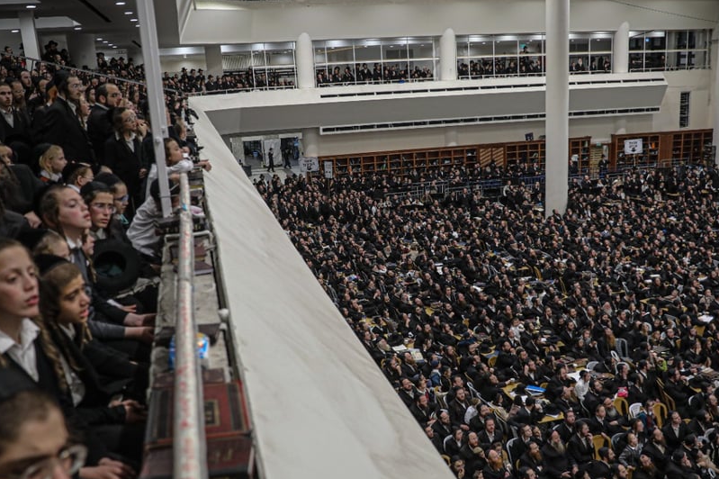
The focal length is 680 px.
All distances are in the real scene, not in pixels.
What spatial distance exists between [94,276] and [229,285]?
745 millimetres

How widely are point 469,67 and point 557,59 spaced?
802cm

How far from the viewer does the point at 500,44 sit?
92.8 feet

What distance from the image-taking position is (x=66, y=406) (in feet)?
7.63

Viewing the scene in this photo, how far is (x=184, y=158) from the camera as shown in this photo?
552cm

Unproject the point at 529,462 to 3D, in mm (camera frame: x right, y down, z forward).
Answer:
(1916, 2508, 7439)

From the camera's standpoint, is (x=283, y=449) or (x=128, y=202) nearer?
(x=283, y=449)

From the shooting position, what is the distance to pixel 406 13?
26.6m

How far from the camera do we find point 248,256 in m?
4.34

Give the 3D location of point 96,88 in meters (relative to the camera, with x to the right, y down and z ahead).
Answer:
(-3.35, -1.91, 9.12)

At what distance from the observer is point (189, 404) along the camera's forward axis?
1449 millimetres

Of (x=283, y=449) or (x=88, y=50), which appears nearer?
(x=283, y=449)

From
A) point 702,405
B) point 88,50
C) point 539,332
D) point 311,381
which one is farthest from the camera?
point 88,50

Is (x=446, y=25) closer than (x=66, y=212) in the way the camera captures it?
No

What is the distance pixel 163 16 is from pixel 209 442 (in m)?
17.1

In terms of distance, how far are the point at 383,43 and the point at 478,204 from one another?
31.5 feet

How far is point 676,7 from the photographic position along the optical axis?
2796 centimetres

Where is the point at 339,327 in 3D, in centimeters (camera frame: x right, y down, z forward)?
(-13, 59, 455)

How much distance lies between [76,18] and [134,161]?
1566 cm

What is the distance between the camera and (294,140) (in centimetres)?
3230

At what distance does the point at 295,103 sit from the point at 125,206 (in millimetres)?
20856

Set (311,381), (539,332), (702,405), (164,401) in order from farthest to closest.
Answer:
(539,332), (702,405), (311,381), (164,401)

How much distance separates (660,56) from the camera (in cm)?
2880
